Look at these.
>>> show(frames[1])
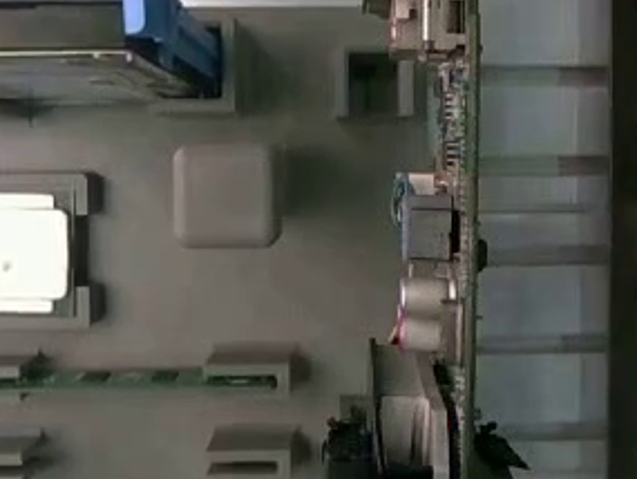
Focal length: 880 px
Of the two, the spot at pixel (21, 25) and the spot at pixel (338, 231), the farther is the spot at pixel (338, 231).
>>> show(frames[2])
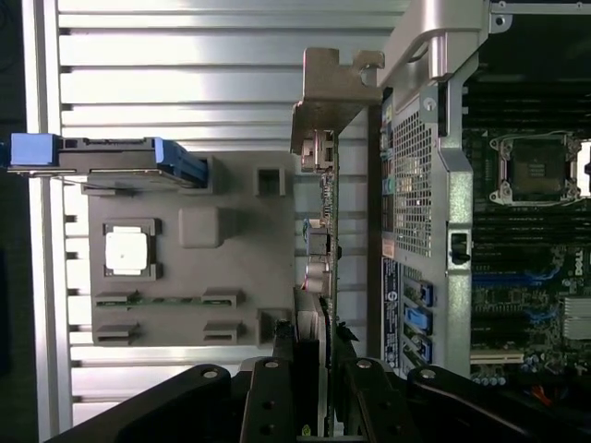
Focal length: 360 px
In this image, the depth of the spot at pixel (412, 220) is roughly 0.294 m.
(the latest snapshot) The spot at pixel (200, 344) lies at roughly 0.387 m from the camera.
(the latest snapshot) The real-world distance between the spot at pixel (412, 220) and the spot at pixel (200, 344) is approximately 0.254 m.
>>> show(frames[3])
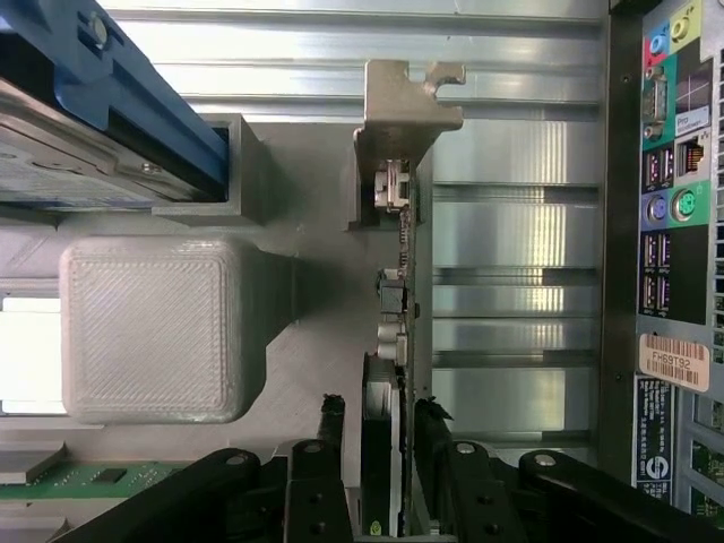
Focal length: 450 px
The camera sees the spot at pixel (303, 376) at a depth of 0.207 m.
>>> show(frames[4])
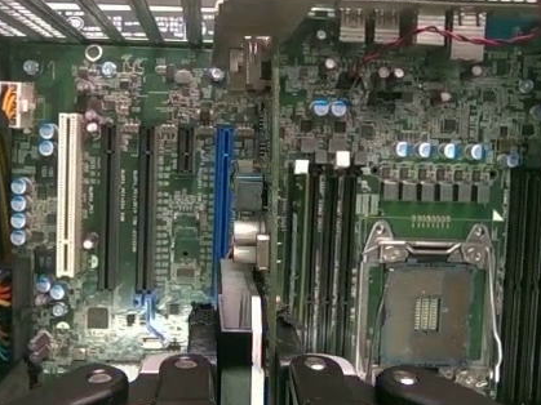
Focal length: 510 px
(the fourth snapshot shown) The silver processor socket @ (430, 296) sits 0.295 m from the camera.
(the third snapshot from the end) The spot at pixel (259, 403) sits 0.084 m from the camera.
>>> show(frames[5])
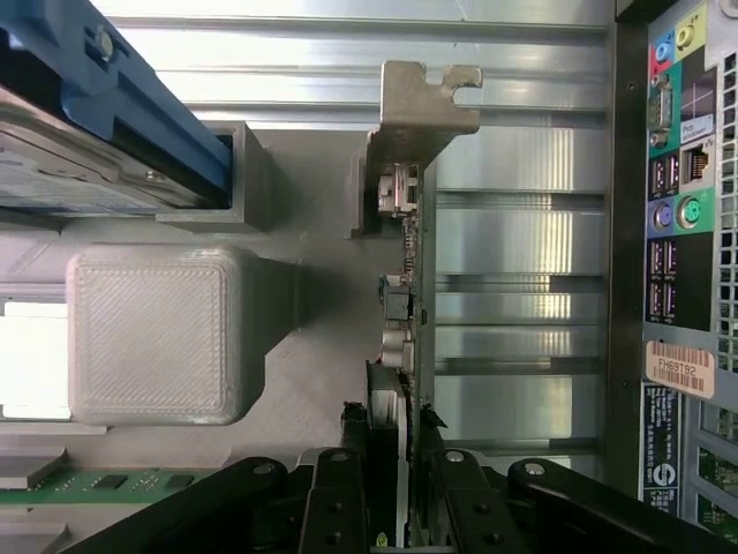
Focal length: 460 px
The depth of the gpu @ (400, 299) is 0.137 m.
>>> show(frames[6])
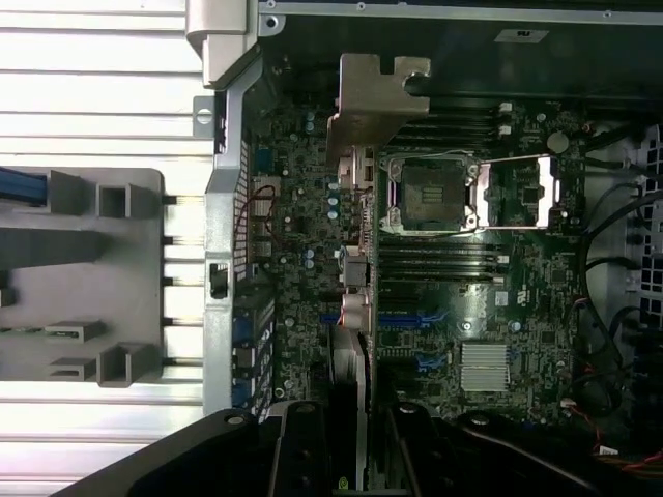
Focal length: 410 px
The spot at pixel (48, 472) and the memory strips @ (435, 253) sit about 0.442 m from each other.
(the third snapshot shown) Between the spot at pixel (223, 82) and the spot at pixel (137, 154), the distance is 0.123 m.
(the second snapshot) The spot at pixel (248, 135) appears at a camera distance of 0.393 m.
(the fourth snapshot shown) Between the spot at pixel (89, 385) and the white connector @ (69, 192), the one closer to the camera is the spot at pixel (89, 385).
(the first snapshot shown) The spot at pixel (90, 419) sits 0.393 m from the camera.
